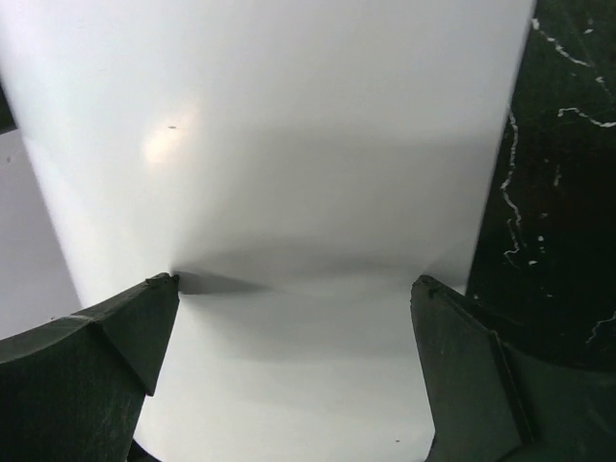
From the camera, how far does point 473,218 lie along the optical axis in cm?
13.4

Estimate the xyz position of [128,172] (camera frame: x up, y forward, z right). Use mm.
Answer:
(20, 141, -61)

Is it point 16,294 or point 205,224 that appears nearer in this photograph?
point 205,224

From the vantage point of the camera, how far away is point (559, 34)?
0.322 feet

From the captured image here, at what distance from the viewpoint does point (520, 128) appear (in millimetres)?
115

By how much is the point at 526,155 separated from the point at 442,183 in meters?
0.024

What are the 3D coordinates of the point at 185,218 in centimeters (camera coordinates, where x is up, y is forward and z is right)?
(0.4, 14.5, -4.2)

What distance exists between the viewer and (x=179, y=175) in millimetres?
138

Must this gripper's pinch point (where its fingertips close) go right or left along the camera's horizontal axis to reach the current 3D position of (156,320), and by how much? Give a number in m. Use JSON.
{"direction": "left", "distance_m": 0.041}

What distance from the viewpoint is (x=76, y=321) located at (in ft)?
0.315

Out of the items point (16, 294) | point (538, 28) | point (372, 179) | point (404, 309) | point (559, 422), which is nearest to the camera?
point (559, 422)

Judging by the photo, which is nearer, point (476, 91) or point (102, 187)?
point (476, 91)

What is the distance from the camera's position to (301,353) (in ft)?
0.571

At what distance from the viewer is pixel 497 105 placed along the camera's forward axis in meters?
0.115

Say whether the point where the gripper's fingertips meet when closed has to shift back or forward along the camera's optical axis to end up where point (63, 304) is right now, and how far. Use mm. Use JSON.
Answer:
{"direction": "forward", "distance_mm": 383}

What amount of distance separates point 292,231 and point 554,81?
0.284 feet

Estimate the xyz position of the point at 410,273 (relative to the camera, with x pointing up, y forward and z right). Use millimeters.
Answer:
(-15, 146, 36)

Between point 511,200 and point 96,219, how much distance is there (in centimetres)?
14.5

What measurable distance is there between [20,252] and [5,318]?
8.5cm

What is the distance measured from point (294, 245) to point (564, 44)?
95 mm

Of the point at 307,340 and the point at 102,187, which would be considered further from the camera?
the point at 307,340

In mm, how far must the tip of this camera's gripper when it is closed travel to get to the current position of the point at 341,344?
38

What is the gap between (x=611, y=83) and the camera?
3.68 inches

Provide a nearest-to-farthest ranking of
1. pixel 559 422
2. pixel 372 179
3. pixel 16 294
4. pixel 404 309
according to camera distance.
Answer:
pixel 559 422
pixel 372 179
pixel 404 309
pixel 16 294

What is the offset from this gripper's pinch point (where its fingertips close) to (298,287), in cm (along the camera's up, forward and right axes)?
(-0.2, 0.5, 0.3)

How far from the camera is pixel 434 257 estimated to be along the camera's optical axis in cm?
14.1

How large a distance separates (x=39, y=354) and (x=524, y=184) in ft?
0.412
